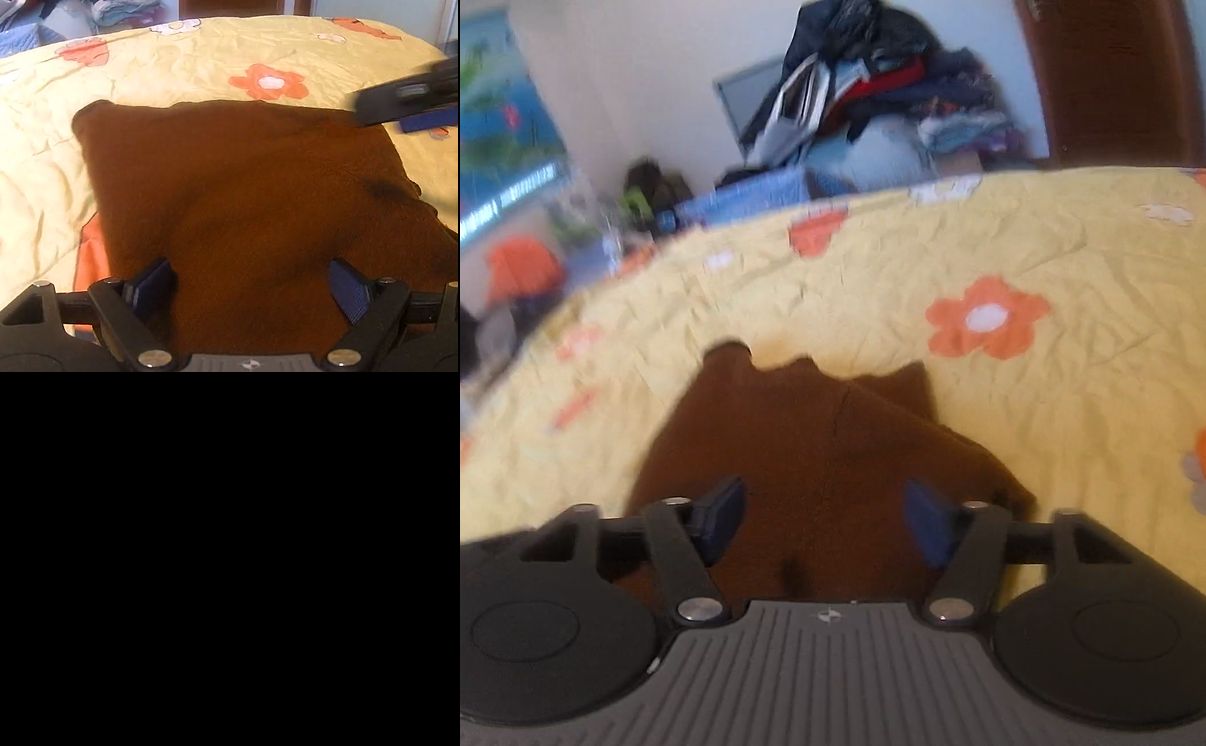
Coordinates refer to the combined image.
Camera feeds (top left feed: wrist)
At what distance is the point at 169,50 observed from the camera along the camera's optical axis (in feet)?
1.49

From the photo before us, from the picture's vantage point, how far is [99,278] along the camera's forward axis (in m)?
0.17

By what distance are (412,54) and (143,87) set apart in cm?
48.0

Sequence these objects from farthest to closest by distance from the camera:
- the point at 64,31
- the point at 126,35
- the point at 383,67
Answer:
the point at 64,31, the point at 126,35, the point at 383,67

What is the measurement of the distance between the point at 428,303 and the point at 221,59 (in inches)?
16.04

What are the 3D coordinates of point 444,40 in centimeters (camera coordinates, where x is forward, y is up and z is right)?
(71.8, 43.2, 62.4)

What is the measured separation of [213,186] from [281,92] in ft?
0.66

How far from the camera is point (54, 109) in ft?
1.05

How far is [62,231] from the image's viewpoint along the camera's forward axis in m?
0.20

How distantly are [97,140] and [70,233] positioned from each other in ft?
0.28

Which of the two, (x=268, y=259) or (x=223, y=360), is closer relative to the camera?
(x=223, y=360)

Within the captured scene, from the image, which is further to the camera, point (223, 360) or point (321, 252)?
point (321, 252)

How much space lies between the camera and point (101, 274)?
0.577ft

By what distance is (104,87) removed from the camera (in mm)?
359

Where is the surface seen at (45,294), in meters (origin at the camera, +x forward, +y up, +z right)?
(0.085, -0.033, -0.058)

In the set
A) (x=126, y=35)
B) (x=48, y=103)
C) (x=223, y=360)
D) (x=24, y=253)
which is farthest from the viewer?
(x=126, y=35)

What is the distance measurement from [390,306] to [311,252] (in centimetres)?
7.8

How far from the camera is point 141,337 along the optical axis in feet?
0.23

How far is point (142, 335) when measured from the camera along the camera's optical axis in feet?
0.23

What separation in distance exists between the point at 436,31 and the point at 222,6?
6.052ft

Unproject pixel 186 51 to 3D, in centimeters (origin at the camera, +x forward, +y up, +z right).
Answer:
(44.5, 19.8, -6.6)

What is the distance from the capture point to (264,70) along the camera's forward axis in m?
0.40

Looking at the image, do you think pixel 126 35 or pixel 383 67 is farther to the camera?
pixel 126 35
